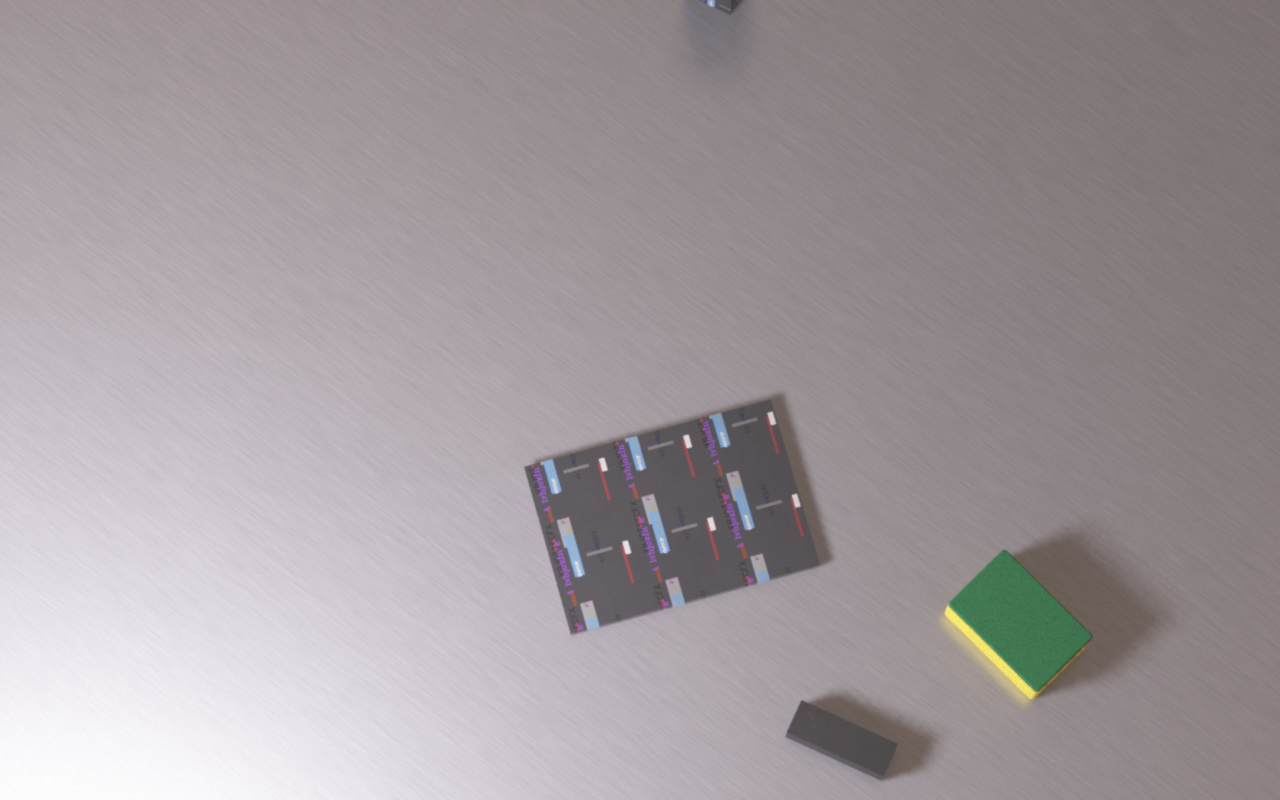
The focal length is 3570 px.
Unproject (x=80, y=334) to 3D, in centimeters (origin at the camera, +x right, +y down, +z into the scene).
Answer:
(-43.5, -5.1, 277.6)

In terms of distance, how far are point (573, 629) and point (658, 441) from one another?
160 millimetres

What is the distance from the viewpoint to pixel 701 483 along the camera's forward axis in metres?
2.73

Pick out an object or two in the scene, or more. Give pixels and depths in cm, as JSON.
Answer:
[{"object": "sponge", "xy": [1018, 624], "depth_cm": 267.6}]

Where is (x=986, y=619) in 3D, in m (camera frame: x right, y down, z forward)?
(0.260, 0.165, 2.677)

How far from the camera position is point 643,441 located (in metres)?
2.74

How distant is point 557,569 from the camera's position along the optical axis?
8.924 feet

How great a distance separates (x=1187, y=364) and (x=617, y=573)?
1.546ft

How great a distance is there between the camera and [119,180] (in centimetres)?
280.6

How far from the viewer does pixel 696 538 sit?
272.5cm

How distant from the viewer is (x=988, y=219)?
9.166 feet

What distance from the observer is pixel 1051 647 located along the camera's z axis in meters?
2.67

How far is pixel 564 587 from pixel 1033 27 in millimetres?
584

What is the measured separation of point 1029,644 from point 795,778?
203 mm

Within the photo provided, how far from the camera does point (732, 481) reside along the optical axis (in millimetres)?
2736
